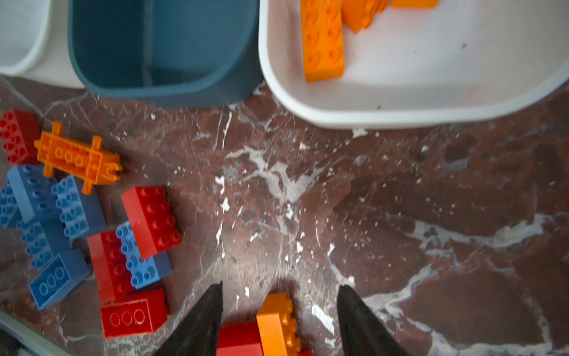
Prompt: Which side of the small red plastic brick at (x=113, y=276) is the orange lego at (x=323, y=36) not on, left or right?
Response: left

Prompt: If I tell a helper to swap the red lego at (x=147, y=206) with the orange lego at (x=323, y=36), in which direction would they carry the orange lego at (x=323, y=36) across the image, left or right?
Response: left

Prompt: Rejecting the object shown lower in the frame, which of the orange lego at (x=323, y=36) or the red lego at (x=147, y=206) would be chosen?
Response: the orange lego

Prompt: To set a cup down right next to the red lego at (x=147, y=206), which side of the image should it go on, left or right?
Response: left

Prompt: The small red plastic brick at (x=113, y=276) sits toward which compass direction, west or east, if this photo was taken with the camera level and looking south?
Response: east

